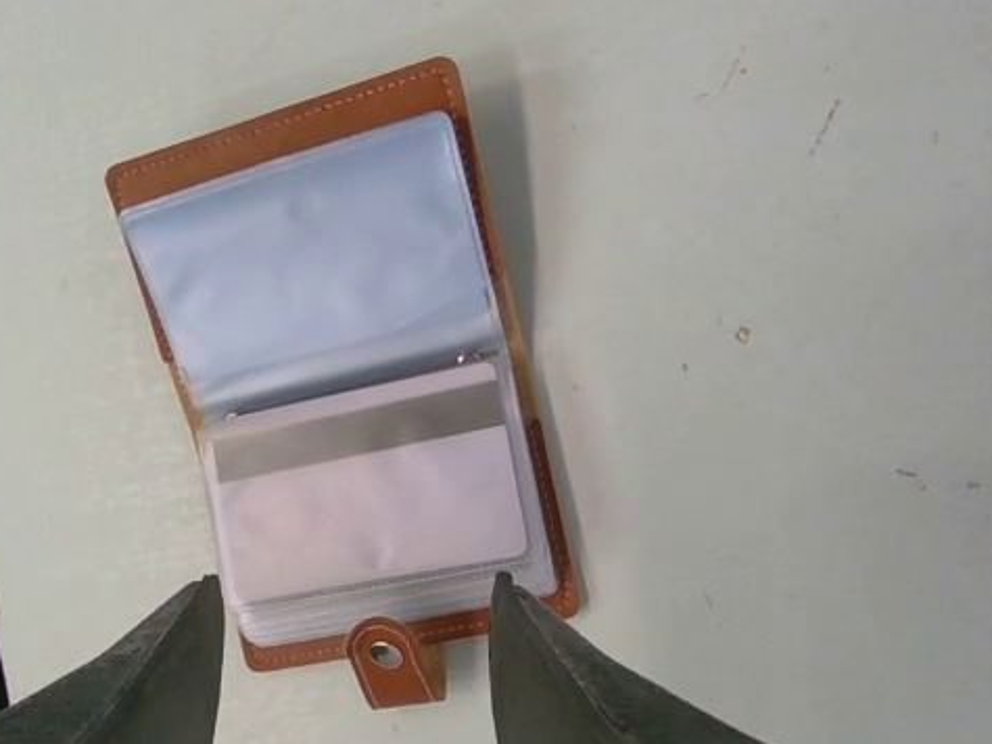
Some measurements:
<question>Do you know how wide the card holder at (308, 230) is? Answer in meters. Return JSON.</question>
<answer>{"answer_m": 0.099}</answer>
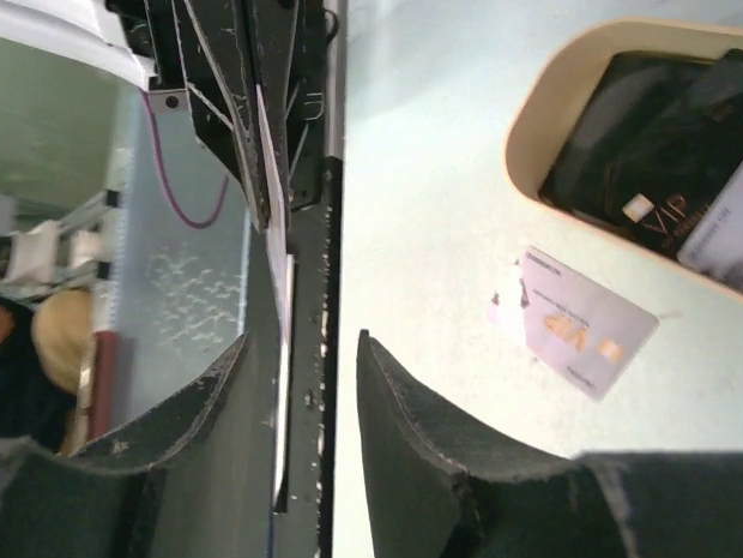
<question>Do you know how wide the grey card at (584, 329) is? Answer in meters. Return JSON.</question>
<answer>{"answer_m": 0.053}</answer>
